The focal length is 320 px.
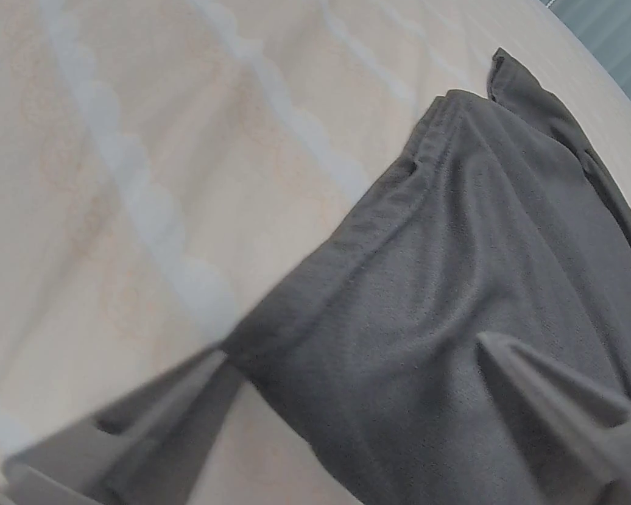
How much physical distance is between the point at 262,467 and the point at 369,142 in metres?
0.135

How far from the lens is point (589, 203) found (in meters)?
0.219

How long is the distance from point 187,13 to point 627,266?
0.383m

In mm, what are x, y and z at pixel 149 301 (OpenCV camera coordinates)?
(-50, 16, 92)

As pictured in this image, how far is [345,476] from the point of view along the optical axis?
9.7cm

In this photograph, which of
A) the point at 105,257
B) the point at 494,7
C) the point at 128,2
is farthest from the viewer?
the point at 494,7

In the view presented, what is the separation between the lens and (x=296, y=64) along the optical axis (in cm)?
14.3

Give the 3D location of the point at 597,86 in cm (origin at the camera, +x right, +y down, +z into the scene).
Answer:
(59.8, -32.7, 44.6)

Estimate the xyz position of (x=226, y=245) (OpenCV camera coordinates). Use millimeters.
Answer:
(-30, -2, 106)

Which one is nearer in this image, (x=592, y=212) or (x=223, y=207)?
(x=223, y=207)

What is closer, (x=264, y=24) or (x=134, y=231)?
(x=134, y=231)

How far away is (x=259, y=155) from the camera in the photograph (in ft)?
0.396

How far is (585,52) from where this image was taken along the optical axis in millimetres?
596

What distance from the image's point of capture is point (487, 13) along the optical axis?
1.034 ft

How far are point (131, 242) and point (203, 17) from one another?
0.123 m

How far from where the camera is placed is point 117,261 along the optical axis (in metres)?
0.092

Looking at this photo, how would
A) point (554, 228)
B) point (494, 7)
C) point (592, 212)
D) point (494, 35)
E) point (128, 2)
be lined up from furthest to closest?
point (494, 7) → point (494, 35) → point (592, 212) → point (554, 228) → point (128, 2)

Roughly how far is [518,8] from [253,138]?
69.2cm

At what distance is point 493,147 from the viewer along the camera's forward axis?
173mm

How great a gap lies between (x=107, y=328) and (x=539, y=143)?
0.910 ft

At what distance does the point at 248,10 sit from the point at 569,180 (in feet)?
0.921

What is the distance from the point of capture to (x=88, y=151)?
0.096 meters

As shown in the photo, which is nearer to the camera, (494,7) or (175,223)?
(175,223)
